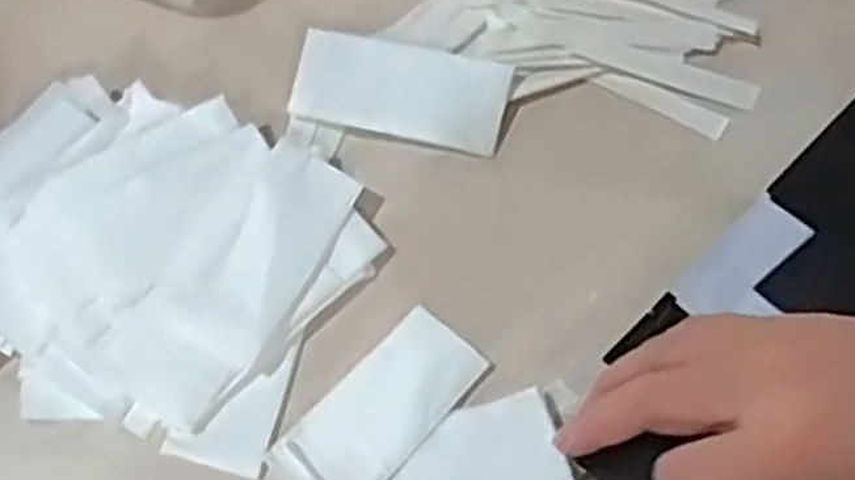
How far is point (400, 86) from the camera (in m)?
0.441
